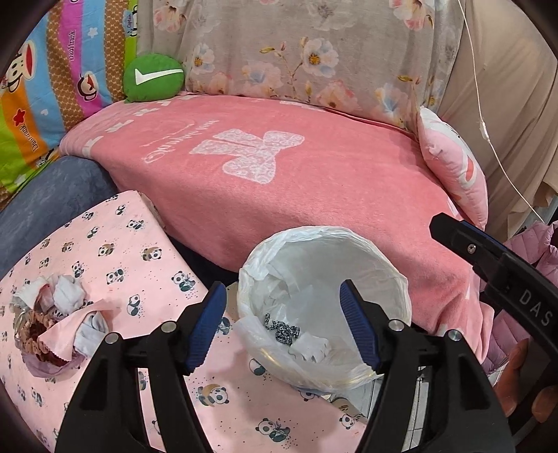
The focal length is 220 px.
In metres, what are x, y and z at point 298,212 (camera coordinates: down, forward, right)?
(-0.027, 0.353, 0.024)

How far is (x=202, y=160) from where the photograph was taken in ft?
1.315

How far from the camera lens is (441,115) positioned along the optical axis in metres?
0.598

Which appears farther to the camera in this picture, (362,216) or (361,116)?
(361,116)

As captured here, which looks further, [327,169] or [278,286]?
[327,169]

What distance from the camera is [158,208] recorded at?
466mm

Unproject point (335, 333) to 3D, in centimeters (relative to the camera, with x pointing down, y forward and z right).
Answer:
(22.7, 41.6, 11.1)

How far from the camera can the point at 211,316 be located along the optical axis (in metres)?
0.095

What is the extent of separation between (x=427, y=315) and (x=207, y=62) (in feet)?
4.081

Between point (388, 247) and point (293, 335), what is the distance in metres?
0.270

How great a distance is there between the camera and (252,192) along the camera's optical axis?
366mm

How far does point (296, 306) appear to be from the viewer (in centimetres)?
46.5

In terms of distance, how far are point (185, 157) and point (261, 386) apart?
0.434 meters

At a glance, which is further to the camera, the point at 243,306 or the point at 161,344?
the point at 243,306

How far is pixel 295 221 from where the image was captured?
0.359 metres

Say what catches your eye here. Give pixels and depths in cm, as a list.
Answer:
- pink bed (314,181): 41.2 cm
- panda-print tabletop (140,244): 29.8 cm

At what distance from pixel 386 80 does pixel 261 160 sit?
650mm

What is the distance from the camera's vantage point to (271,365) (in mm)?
195
